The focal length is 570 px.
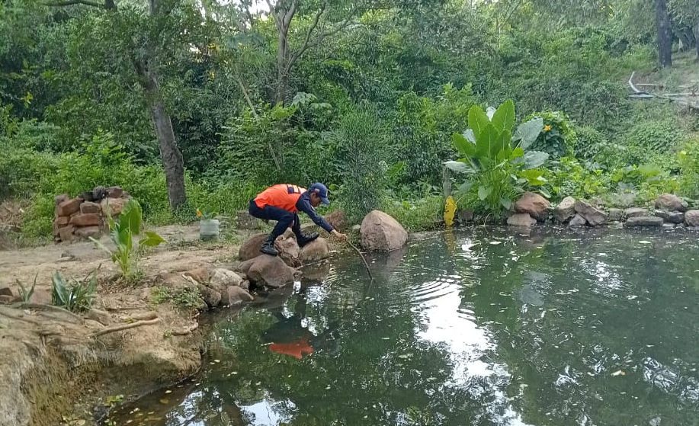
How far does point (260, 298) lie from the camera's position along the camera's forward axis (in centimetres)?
695

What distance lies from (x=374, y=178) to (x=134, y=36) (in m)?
4.28

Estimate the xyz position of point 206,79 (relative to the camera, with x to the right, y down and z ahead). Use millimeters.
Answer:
(-3510, -3284, 14016)

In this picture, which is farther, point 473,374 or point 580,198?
point 580,198

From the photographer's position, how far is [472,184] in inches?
422

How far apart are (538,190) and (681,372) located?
6556 millimetres

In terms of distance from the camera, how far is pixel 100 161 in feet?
35.8

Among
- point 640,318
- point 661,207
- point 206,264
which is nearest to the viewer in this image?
point 640,318

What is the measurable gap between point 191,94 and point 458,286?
553 cm

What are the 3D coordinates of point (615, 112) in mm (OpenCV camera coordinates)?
(7521, -2845, 16094)

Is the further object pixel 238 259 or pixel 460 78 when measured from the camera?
pixel 460 78

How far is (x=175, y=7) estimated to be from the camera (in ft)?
28.9

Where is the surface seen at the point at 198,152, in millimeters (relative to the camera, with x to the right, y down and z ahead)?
(-3931, -1569, 14828)

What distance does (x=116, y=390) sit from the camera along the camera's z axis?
457 cm

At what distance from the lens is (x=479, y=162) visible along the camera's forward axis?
10711mm

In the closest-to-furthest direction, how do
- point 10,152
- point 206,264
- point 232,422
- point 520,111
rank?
point 232,422 < point 206,264 < point 10,152 < point 520,111

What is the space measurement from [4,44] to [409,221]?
40.4 ft

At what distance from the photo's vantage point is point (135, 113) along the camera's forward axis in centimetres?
908

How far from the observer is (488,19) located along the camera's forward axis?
1888 centimetres

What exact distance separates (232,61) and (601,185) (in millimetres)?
7414

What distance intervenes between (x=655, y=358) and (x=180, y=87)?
742 centimetres

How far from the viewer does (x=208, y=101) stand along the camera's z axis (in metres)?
14.3

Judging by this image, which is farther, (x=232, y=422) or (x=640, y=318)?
(x=640, y=318)
